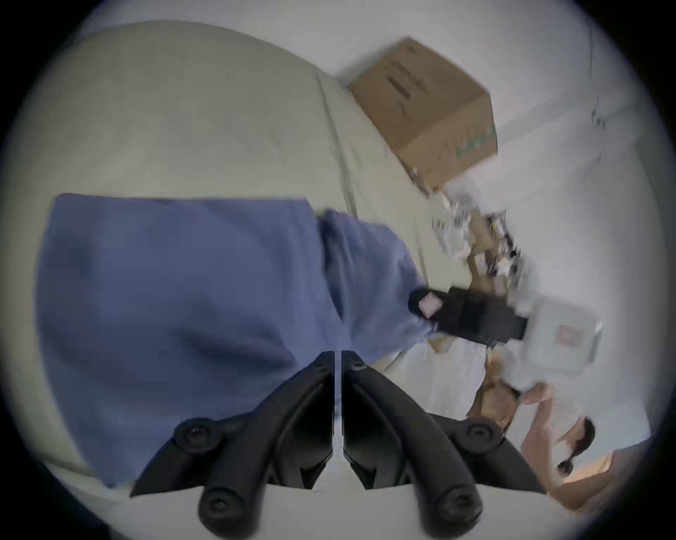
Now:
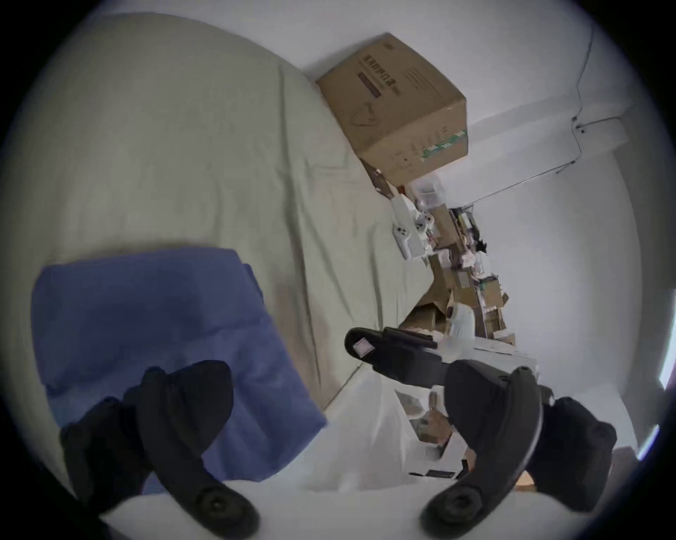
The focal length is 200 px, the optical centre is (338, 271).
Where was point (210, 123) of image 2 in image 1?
[268, 105]
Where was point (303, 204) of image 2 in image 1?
[356, 180]
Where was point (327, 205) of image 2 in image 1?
[375, 187]
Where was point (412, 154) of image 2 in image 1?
[445, 153]
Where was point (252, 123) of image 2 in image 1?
[304, 111]
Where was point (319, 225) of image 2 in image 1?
[371, 200]
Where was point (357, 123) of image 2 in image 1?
[392, 124]
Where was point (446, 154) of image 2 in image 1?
[477, 152]
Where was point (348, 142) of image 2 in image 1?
[385, 141]
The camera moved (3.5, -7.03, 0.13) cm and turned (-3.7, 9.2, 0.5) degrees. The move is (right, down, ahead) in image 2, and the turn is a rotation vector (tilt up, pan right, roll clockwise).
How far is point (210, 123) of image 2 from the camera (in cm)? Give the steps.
In image 1: (268, 105)
Lens distortion: too large to triangulate
Depth: about 20.2 cm
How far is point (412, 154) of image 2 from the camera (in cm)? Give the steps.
In image 1: (445, 153)
Lens distortion: too large to triangulate
Depth: about 77.4 cm
